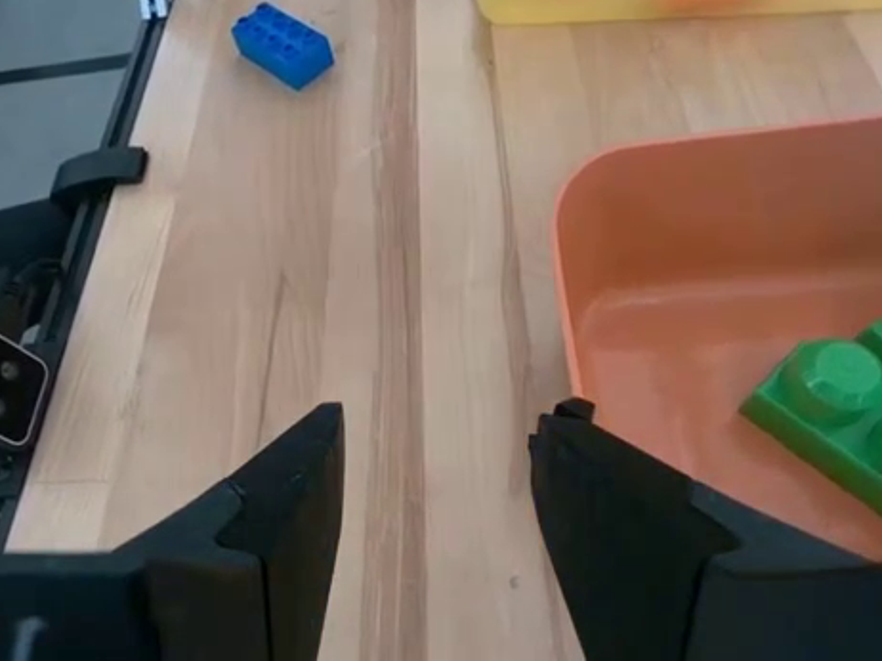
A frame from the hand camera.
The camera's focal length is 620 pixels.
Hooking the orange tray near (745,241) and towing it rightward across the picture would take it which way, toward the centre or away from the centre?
away from the centre

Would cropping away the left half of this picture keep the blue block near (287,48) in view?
no

